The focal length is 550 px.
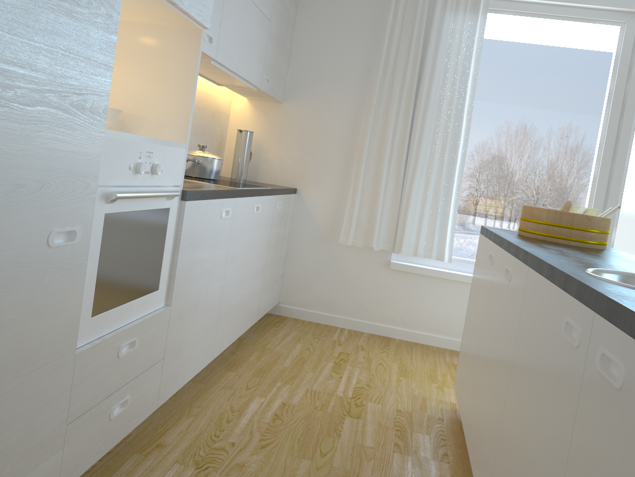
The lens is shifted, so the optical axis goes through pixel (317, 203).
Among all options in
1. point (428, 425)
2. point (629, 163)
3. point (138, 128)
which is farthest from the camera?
point (629, 163)

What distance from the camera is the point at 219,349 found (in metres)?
2.79

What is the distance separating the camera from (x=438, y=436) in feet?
8.11

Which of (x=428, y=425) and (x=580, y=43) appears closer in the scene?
(x=428, y=425)

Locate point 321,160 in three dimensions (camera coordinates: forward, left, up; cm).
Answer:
(400, -3, 31)

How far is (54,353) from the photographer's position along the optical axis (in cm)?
140

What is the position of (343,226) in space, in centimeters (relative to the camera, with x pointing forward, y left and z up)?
(390, -18, -16)

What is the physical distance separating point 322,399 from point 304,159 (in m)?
1.85

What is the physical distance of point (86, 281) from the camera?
5.00 feet

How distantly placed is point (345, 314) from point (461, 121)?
1594 mm

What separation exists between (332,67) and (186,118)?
212cm

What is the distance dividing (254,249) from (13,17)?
2.17 metres

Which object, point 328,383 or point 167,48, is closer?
point 167,48

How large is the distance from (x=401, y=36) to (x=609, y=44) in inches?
55.2

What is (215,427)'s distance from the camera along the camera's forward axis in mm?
2243

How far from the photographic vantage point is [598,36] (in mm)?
3741

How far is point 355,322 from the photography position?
13.1ft

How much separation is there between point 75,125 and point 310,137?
108 inches

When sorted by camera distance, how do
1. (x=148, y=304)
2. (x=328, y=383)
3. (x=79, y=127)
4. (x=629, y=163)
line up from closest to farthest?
1. (x=79, y=127)
2. (x=148, y=304)
3. (x=328, y=383)
4. (x=629, y=163)

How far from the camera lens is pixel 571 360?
1143 mm

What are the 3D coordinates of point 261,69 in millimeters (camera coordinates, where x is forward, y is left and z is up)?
(3387, 346, 829)

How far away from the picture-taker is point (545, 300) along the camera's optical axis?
4.63ft

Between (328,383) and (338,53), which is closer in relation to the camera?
(328,383)
